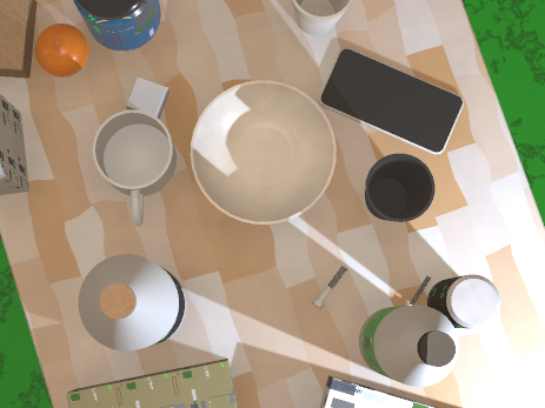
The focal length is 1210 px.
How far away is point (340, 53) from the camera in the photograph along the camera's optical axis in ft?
4.431

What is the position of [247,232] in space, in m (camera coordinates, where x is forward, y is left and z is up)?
(1.337, 0.027, -0.031)

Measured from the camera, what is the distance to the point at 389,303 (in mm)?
1334

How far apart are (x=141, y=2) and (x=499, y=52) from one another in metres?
1.047

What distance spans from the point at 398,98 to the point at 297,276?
22.8 centimetres

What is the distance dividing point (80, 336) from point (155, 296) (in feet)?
0.925

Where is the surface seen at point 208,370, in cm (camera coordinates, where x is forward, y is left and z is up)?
(125.7, 6.6, -17.3)

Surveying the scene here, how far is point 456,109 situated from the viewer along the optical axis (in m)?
1.347

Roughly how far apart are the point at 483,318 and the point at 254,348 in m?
0.262

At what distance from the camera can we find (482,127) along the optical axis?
1355mm

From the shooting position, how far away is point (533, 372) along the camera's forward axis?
133.1cm

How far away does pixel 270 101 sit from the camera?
4.374 ft

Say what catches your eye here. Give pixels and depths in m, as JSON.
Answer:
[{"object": "block", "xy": [147, 97], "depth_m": 1.313}]

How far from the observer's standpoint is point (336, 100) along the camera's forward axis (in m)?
1.345

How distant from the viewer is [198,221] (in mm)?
1337
